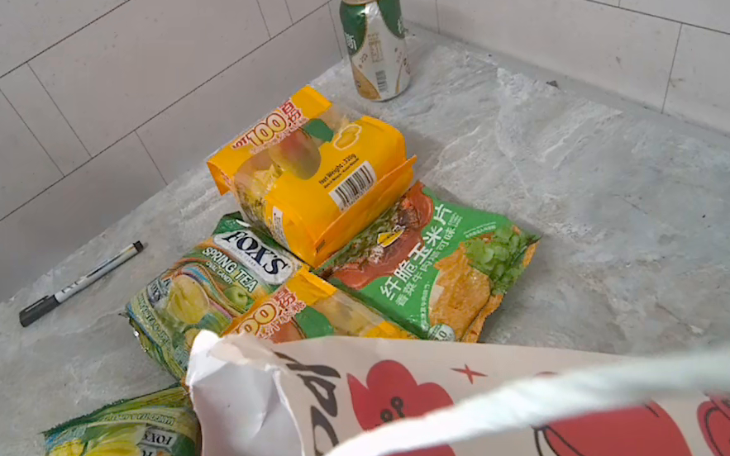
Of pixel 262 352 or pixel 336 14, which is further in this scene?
pixel 336 14

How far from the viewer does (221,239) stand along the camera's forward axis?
51.6cm

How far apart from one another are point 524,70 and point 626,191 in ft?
0.741

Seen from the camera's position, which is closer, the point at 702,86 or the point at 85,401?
the point at 85,401

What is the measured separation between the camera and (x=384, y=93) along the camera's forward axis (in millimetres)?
654

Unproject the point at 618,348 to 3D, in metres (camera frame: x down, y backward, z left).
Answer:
(0.082, -0.407, -0.179)

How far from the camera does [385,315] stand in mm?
422

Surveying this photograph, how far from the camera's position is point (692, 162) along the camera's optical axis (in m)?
0.505

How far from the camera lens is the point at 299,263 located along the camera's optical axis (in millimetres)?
494

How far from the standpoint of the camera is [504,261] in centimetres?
44.0

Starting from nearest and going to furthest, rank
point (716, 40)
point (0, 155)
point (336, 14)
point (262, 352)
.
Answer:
point (262, 352)
point (716, 40)
point (0, 155)
point (336, 14)

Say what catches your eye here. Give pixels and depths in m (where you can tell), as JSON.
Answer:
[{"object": "black marker", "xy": [79, 283], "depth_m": 0.565}, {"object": "cord handle", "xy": [427, 422]}]

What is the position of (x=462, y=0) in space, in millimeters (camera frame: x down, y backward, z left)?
(-260, -712, -117)

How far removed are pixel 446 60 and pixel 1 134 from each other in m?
0.512

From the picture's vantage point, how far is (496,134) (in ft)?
1.915

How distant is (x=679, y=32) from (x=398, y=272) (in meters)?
0.329

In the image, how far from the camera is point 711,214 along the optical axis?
0.466m

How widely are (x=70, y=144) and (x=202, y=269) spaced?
280 millimetres
